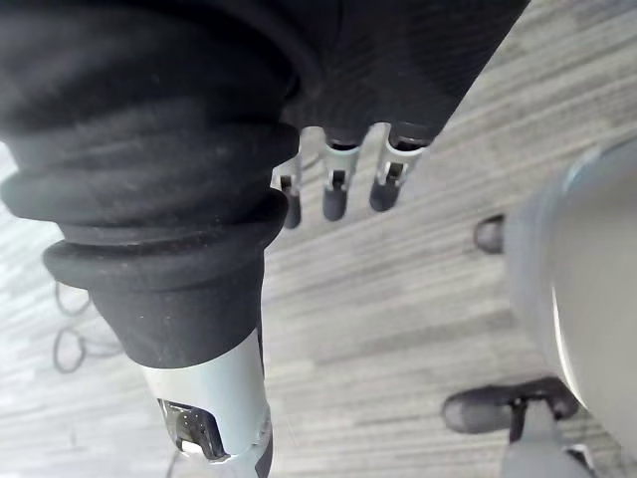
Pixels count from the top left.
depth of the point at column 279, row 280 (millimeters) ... 668
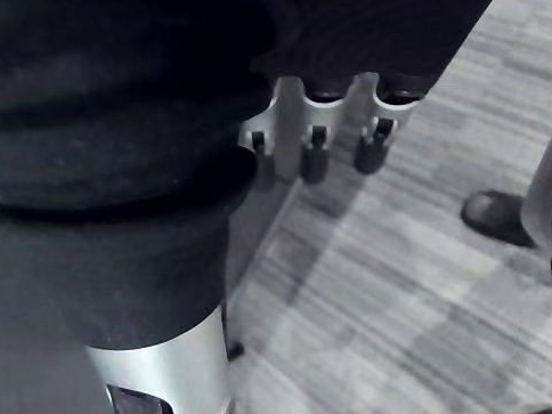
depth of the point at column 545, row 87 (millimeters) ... 519
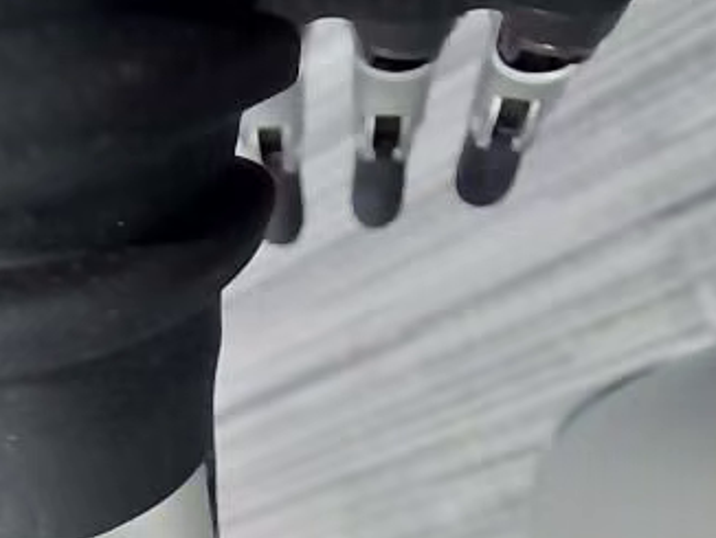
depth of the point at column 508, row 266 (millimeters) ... 617
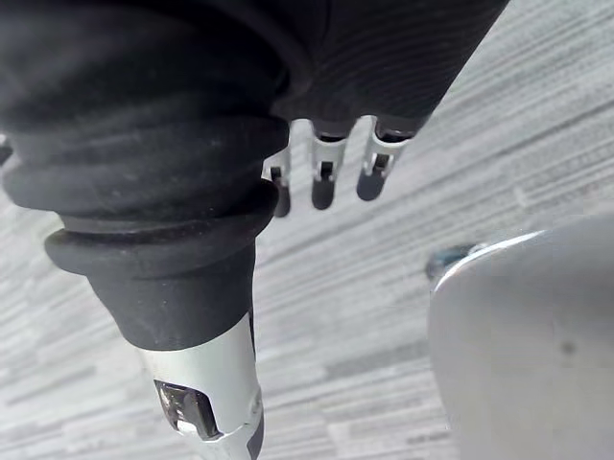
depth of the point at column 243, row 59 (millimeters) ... 47
